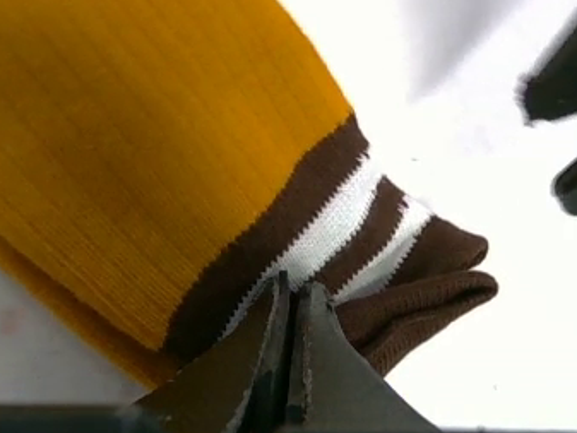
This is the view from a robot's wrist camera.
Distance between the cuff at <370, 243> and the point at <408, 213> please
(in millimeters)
It's about 15 mm.
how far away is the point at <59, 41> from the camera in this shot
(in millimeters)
124 mm.
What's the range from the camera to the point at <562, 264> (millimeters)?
Roughly 235 mm.
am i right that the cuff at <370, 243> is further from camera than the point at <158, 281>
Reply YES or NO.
YES.
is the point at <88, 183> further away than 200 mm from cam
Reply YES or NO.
NO.
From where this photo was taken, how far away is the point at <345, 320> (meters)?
Looks like 0.157 m.
